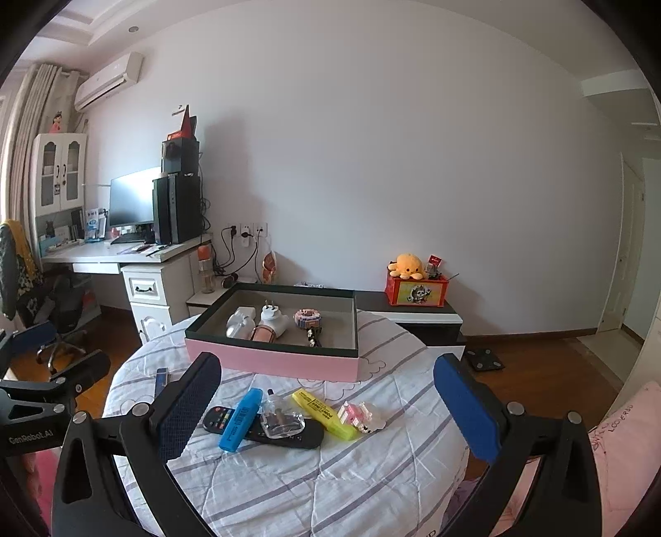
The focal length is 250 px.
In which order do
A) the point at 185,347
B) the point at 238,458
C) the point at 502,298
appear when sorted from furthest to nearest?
the point at 502,298
the point at 185,347
the point at 238,458

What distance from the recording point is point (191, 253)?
123.8 centimetres

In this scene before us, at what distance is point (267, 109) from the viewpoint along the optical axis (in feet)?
4.000

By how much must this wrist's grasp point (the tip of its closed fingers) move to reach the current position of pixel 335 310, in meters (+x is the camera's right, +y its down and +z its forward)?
(0.022, 0.025, 0.444)

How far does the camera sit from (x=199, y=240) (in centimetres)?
133.5

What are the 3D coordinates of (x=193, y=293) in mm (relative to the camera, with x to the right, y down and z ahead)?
(-732, 58, 1288)

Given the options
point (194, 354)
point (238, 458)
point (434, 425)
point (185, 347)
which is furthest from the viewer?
point (185, 347)

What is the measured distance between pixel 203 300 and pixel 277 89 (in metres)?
1.294

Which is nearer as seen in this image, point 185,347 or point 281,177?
point 185,347

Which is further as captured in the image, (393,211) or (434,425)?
(393,211)

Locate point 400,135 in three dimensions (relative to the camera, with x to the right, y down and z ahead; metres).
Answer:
(0.432, -0.845, 1.242)

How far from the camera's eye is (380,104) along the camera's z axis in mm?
1185

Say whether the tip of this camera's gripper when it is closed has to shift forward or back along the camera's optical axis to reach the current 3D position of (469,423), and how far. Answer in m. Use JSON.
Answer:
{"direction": "back", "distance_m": 0.060}

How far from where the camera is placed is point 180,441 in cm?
6.3

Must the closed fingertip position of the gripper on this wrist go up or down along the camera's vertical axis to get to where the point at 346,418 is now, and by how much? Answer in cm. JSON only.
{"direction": "down", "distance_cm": 11.8}

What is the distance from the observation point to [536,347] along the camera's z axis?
1521 mm

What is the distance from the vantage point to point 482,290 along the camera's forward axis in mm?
1508

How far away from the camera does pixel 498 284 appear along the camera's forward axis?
1.487 m

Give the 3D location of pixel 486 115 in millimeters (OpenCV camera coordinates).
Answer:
(1048, -1090, 1131)

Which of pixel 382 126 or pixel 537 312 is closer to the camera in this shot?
pixel 382 126

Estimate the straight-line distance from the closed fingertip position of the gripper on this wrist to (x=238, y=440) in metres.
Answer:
0.193

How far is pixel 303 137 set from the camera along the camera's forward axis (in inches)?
50.10

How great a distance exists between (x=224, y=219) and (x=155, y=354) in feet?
4.025

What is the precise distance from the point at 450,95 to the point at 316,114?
2.818 ft

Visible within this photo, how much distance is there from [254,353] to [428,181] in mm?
1378

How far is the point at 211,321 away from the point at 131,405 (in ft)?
0.743

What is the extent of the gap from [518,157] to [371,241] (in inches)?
48.70
